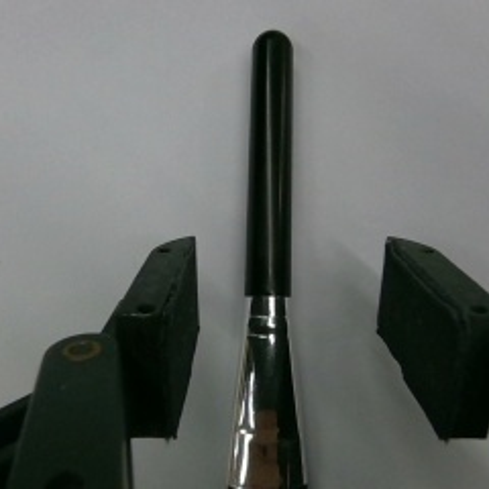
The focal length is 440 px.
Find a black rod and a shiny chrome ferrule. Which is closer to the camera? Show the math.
Black rod: pixel (269, 206), depth ≈ 11.3 cm
Shiny chrome ferrule: pixel (265, 463), depth ≈ 8.9 cm
Depths: 8.9 < 11.3
Answer: shiny chrome ferrule
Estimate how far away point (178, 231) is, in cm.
12.1
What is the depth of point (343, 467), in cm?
11.0
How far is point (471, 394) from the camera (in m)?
0.07
